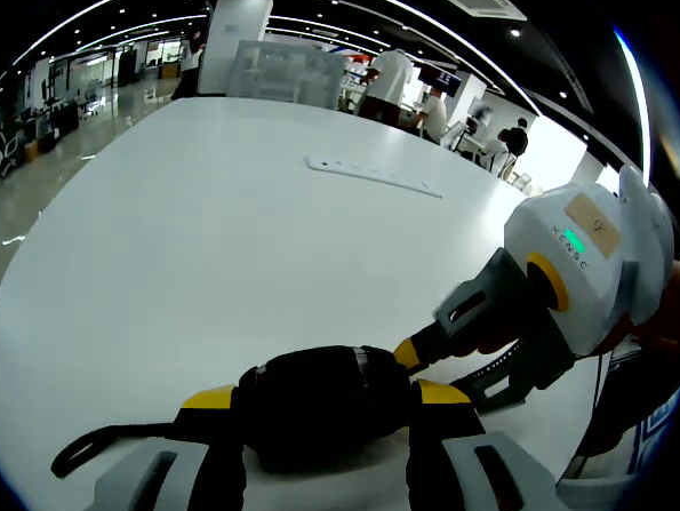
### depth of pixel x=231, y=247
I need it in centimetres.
Close to 21.0cm.

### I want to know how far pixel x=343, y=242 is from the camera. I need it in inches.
Roughly 10.3in from the viewpoint.

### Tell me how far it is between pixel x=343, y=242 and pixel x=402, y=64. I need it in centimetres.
About 310.1cm, straight-line.

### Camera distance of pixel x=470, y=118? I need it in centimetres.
Somewhere near 355.7cm.

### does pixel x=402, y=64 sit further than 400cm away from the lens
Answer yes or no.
no

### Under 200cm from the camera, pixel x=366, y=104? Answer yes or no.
no

